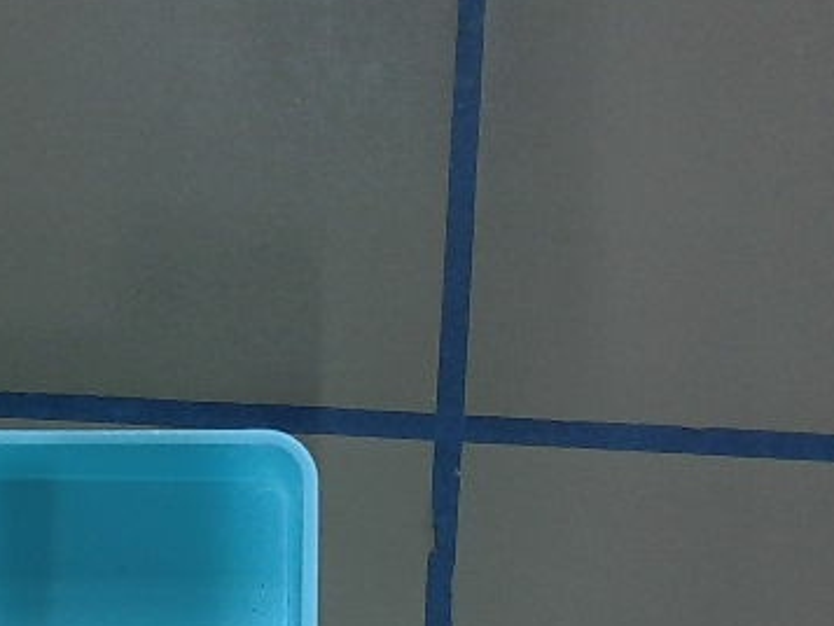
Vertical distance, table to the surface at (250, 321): 0.0 cm
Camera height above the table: 41.0 cm
